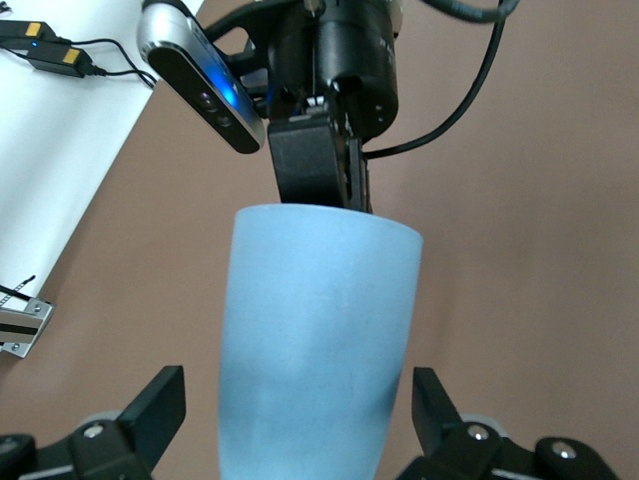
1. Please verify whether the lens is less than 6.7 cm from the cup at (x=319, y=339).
no
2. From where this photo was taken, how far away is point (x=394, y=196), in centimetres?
60.1 cm.
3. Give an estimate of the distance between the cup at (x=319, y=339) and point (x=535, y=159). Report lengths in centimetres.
My estimate is 59.3 cm.
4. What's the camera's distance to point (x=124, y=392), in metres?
Looks like 0.535 m.
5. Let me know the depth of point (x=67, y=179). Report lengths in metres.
It's roughly 0.646 m from the lens.
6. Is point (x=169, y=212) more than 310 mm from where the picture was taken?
yes
